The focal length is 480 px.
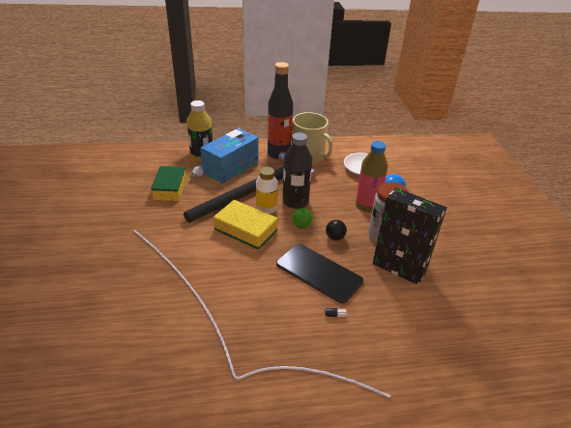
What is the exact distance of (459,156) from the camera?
125.2 cm

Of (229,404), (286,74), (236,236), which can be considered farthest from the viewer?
(286,74)

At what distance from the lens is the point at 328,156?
116.2cm

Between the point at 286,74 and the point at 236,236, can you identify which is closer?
the point at 236,236

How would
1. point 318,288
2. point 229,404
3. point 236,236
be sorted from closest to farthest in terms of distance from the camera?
1. point 229,404
2. point 318,288
3. point 236,236

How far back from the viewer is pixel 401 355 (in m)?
0.763

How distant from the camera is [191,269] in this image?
89.7 cm

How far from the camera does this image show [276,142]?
117.4cm

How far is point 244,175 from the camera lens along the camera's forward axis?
1143 millimetres

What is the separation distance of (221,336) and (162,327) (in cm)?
10.1

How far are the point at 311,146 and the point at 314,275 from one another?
39.4 centimetres

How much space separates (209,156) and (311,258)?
0.356m

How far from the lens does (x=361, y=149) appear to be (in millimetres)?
1258

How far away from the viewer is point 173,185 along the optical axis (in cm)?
104.8

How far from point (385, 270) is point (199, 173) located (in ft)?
1.596

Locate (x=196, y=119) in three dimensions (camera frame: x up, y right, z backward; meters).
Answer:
(0.219, -0.205, -1.117)

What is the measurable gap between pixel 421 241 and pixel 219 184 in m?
0.498

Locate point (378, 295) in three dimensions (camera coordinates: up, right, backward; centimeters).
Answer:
(-14.8, 16.9, -86.2)

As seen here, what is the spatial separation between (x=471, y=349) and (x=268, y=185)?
49.3cm

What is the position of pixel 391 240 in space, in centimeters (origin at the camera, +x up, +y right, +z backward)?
(-4.8, 19.4, -86.4)

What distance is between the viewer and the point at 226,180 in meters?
1.118

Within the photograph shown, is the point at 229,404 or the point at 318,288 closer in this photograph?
the point at 229,404
